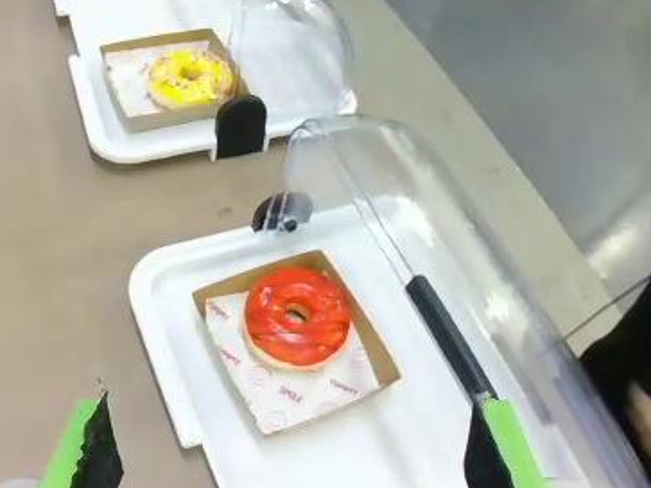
- How far is the spot at pixel 644,9 beyond the spot at pixel 510,183 as seen from the camera in m?
- approximately 1.18 m
- Roughly how far is the spot at pixel 526,17 from the spot at pixel 551,104 in the actual scene in m?
- approximately 0.63 m
- If I drew a straight line from the spot at pixel 510,183 to the spot at pixel 293,83, how long would it be in m?
- approximately 1.53 m
- The spot at pixel 526,17 — depth in m?
- approximately 2.82 m
- The spot at pixel 293,83 or the spot at pixel 551,104, which one's closer?
- the spot at pixel 293,83
- I want to know how far the spot at pixel 409,49 is from the camera. Report lengths in m.
- approximately 2.39 m
- Please tell me the depth of the spot at pixel 465,51 as seen from the camera. Report lengths in m.
- approximately 2.53 m
